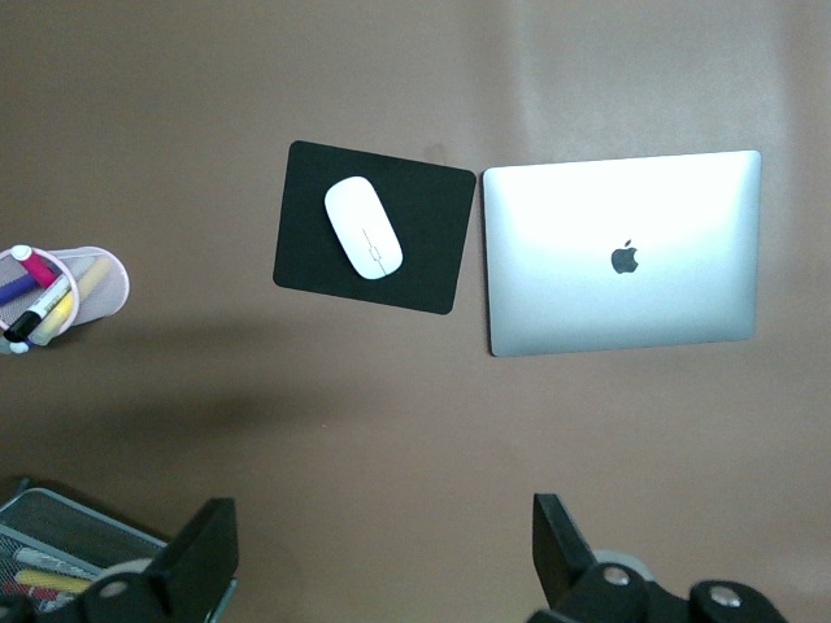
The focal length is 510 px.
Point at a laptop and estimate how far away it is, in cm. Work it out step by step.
Location: (616, 253)
Opposite edges: (486, 263), (757, 245)
Size in the image = √((757 - 486)² + (263 - 245)²) = 272 px
Real size ≈ 30.4 cm
Depth = focal length · real size / size in the image = 510 · 30.4 / 272 = 57.0 cm
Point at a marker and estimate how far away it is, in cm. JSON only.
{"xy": [30, 260], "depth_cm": 47.2}
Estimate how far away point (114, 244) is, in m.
0.564
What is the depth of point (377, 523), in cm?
62.3
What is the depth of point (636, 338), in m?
0.576
